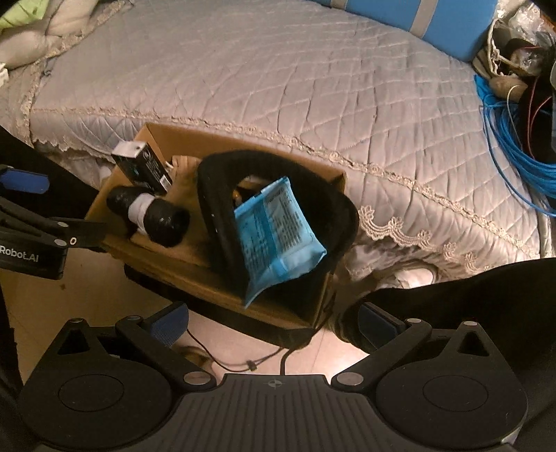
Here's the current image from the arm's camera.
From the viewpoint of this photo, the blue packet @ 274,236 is 22 cm away.
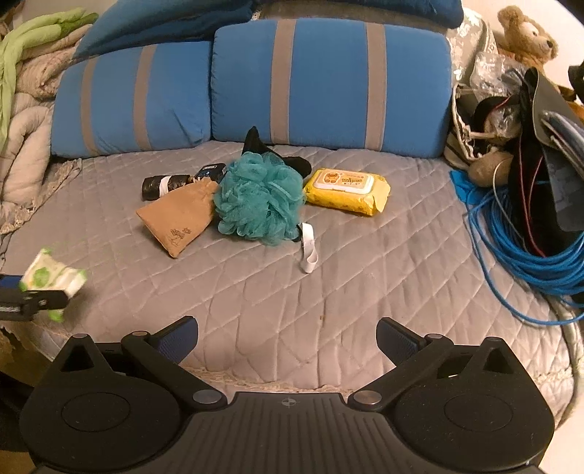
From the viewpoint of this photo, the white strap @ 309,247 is 38 cm away.
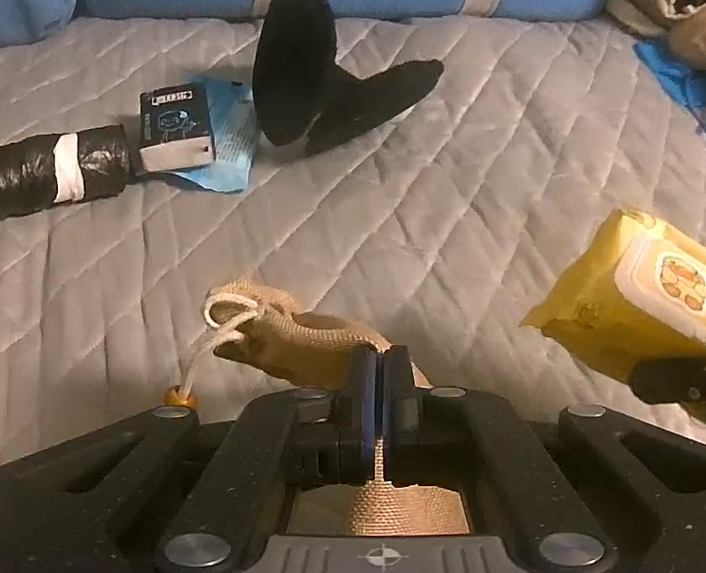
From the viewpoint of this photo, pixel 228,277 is 37 cm away.
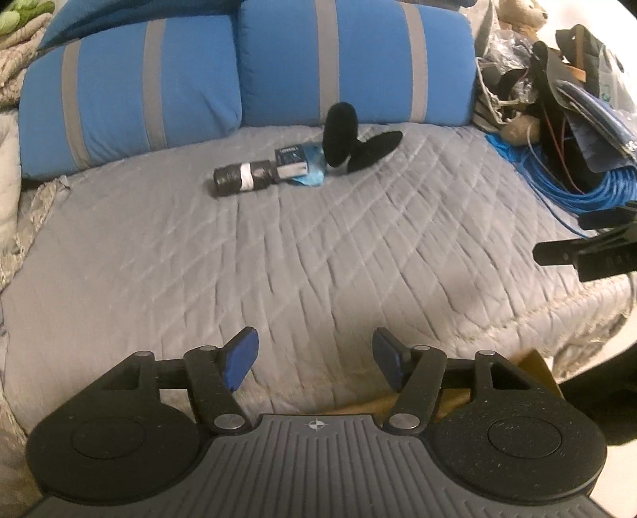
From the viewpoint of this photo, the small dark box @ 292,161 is 45 cm away.
